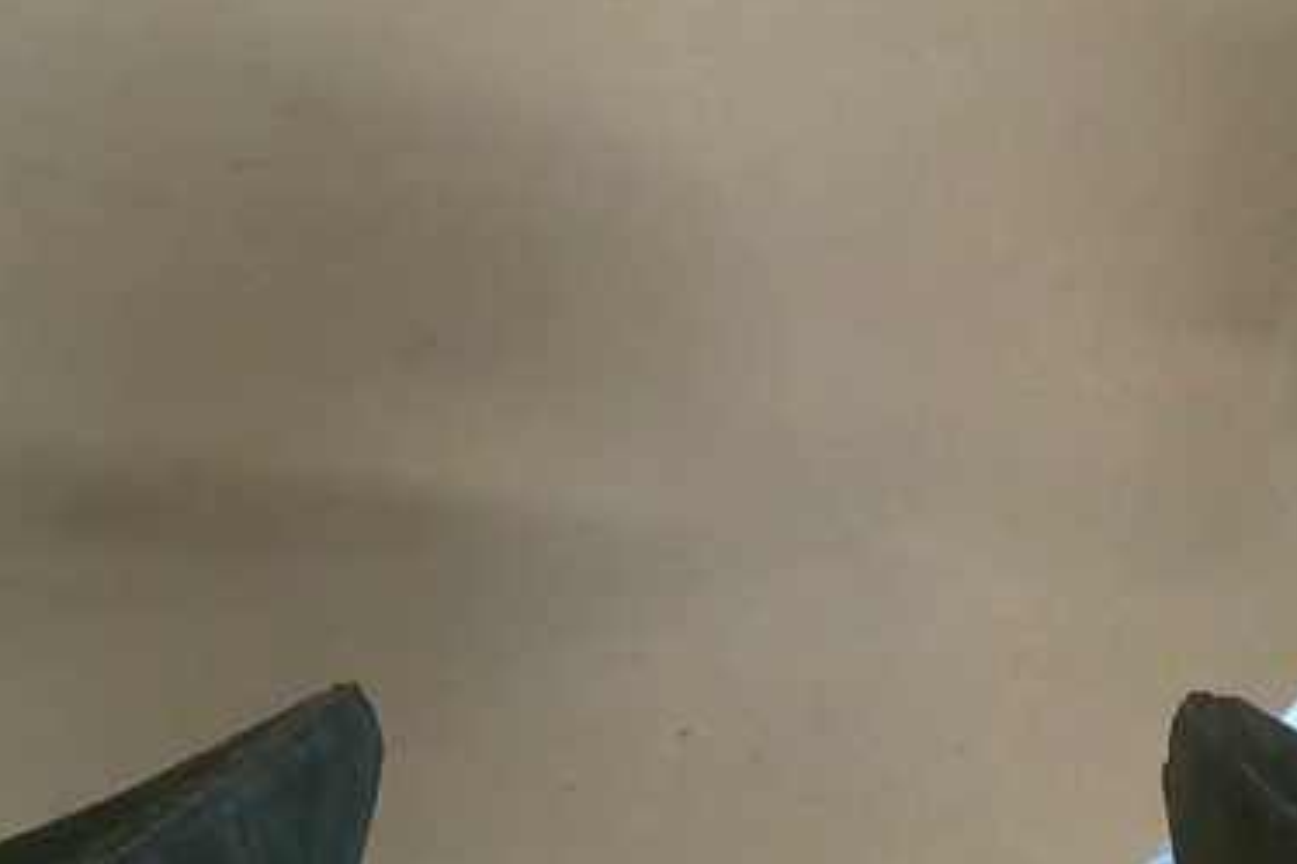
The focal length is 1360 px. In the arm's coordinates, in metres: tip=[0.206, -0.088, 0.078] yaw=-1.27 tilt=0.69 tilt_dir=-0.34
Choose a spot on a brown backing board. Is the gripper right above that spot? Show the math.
Brown backing board: at (750, 261)
Going straight down, the gripper lands at: (608, 560)
Error right in the image ~ 0.023 m
Error up in the image ~ 0.042 m
Image right, in the arm's axes = (cos(yaw), sin(yaw)) = (cos(-1.27), sin(-1.27)) = (0.296, -0.955)
Image up, in the arm's axes = (-sin(yaw), cos(yaw)) = (0.955, 0.296)
Move = error right * image right + error up * image up = 0.023 * (0.296, -0.955) + 0.042 * (0.955, 0.296) = (0.047, -0.010) m
Target = tip + move = (0.206, -0.088) + (0.047, -0.010) = (0.253, -0.098) m
Length of the move = sqrt(0.047**2 + (-0.010)**2) = 0.048 m
Lined up (within 0.02 m)? 0.048 >= 0.02, so no
